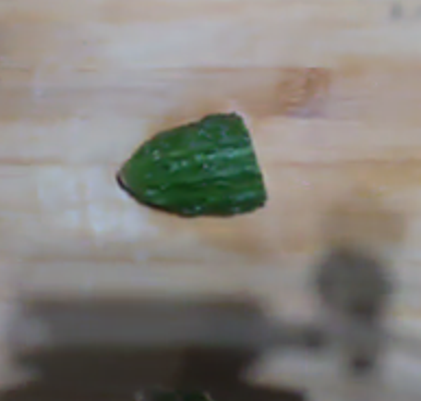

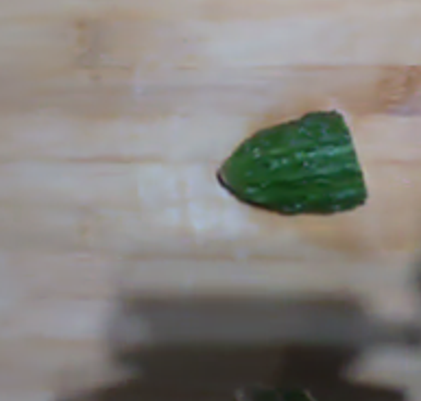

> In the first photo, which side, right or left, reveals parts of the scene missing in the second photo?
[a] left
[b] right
[b]
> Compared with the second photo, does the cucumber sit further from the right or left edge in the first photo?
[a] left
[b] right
[b]
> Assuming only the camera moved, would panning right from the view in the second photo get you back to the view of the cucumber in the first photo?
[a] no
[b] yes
[b]
